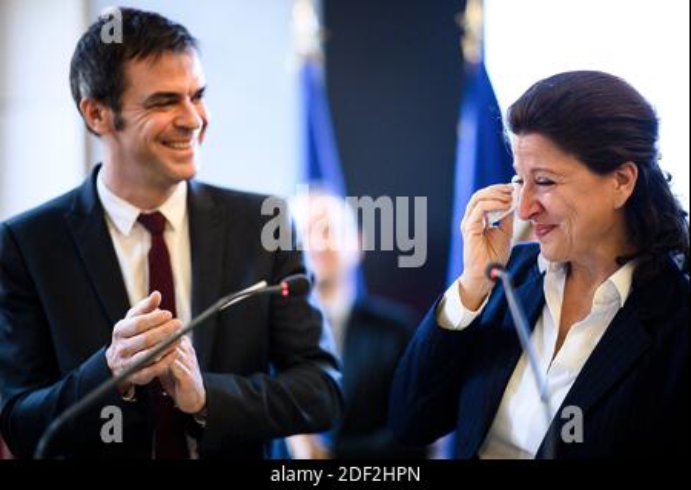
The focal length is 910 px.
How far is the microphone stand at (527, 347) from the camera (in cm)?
152.0
